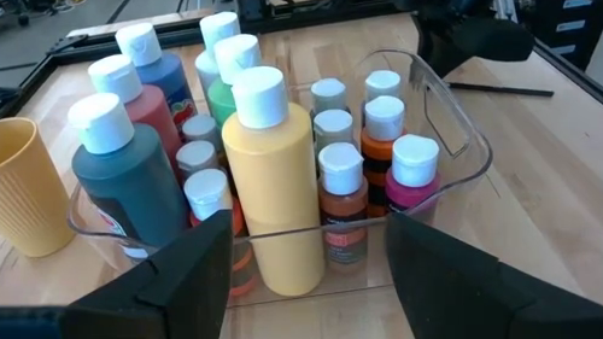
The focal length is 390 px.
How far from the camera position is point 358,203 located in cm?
25.1

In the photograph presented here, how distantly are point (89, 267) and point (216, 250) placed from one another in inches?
11.68

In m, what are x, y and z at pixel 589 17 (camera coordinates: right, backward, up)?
(0.497, -0.700, 0.264)

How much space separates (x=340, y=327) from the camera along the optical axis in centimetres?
26.9

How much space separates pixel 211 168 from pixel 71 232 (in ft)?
0.609

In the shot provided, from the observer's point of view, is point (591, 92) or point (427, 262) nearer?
point (427, 262)

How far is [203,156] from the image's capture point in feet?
0.851

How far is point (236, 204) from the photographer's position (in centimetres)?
25.0

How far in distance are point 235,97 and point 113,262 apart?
0.455 ft

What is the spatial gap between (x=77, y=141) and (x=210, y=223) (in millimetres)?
458

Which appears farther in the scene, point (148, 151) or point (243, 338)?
point (243, 338)

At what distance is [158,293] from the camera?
0.062 m

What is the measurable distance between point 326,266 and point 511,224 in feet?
0.522

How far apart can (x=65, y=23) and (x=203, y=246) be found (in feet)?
13.381

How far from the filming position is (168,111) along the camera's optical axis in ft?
0.846

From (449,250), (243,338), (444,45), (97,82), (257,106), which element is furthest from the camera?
(444,45)

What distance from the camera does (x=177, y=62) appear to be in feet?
0.948

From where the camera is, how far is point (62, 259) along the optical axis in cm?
33.3

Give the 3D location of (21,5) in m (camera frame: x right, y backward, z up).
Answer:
(-2.654, -3.445, 1.553)

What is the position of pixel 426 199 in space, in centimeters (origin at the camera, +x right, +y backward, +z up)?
(7.1, -22.8, -1.7)

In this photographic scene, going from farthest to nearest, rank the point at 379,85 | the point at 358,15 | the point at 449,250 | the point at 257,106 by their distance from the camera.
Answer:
1. the point at 358,15
2. the point at 379,85
3. the point at 257,106
4. the point at 449,250

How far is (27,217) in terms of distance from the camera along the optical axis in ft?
1.002

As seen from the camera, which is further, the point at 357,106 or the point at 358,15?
the point at 358,15
